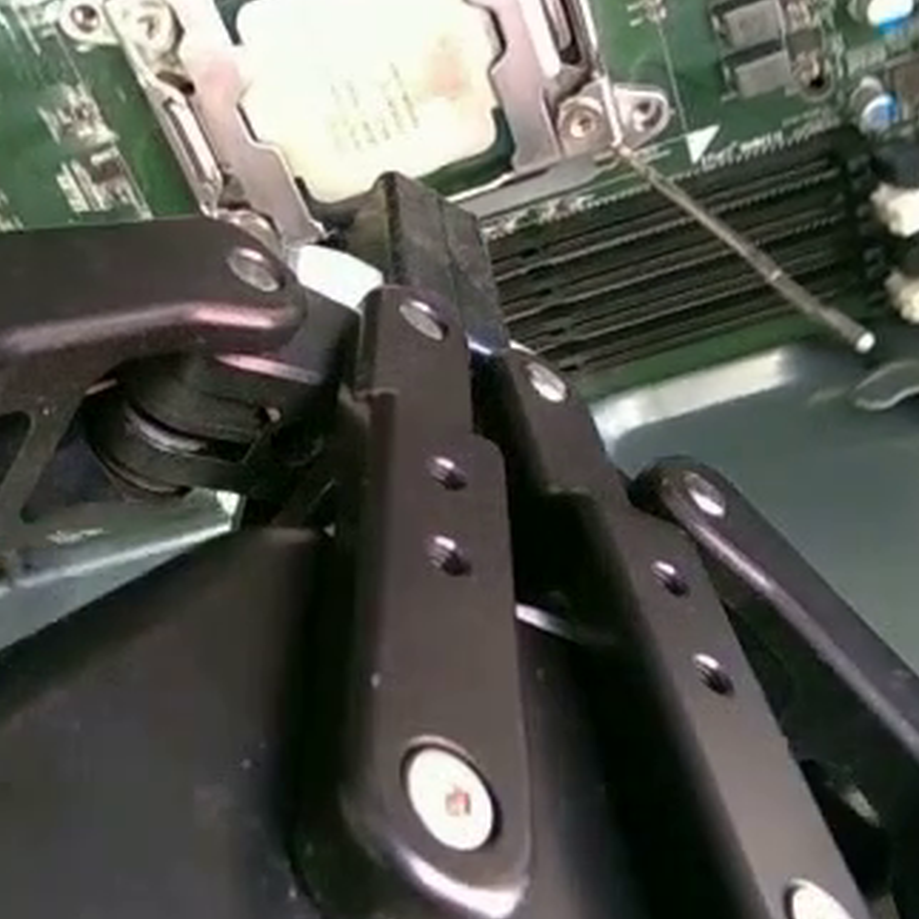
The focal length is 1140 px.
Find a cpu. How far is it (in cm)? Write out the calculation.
Position in the image: (366, 87)
Endpoints: (246, 117), (491, 32)
Size in pixels = √((491 - 246)² + (117 - 32)²) = 259 px
True size ≈ 4.8 cm
Distance = focal length · true size / size in pixels = 1140 · 4.8 / 259 = 21.1 cm
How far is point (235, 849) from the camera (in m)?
0.062
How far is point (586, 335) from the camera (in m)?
0.244
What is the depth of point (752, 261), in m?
0.232
